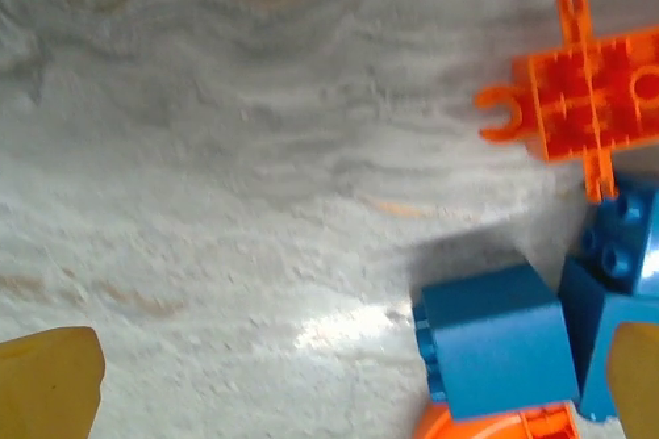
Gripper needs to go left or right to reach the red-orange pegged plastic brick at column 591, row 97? right
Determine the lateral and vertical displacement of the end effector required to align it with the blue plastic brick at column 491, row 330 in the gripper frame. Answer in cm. right: 4.0 / down: 3.5
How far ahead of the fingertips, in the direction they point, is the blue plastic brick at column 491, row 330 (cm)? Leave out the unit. 4.3
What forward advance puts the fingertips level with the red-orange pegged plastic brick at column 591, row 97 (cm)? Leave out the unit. 6.9
